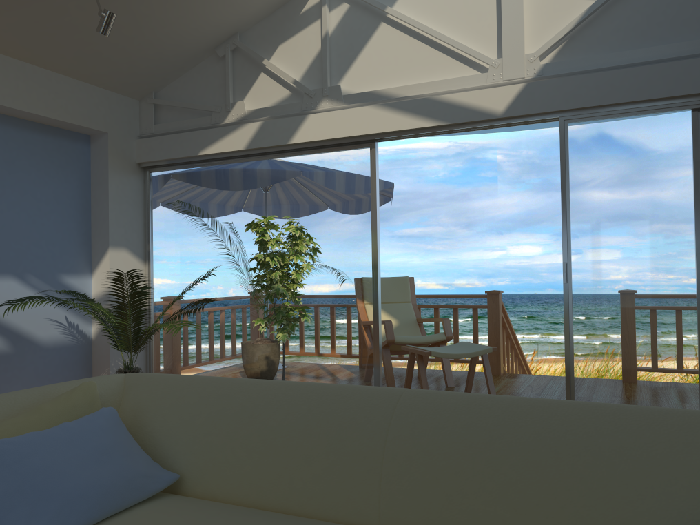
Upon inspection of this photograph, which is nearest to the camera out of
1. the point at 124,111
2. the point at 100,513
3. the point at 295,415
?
the point at 100,513

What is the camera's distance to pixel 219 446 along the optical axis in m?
1.89

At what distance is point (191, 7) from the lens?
4.40m

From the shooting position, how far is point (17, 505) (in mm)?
1500

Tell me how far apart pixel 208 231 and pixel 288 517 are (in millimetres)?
3668

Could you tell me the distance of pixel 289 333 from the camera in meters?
3.95

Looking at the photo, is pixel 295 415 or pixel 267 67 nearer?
pixel 295 415

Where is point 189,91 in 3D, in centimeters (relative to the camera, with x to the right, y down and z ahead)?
(-135, -144, 515)

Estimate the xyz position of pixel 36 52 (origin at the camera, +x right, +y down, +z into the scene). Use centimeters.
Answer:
(-219, -147, 428)

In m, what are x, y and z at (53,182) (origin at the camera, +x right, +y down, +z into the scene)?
(-2.31, -0.62, 4.75)

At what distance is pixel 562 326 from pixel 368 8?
718cm

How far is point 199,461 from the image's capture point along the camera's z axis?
1.90m

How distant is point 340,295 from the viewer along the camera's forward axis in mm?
4548

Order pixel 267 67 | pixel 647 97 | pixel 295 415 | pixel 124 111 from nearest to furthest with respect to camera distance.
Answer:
pixel 295 415, pixel 647 97, pixel 267 67, pixel 124 111

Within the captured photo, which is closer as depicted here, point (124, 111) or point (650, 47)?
point (650, 47)

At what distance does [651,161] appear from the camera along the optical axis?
3621 millimetres

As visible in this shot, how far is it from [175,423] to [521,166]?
9.30 m

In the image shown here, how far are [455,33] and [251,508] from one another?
346cm

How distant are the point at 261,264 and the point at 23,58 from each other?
2216mm

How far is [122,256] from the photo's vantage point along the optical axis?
5.11 metres

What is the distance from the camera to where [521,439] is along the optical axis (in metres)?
1.56

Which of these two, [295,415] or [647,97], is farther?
[647,97]

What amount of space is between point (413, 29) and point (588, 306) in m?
2.23
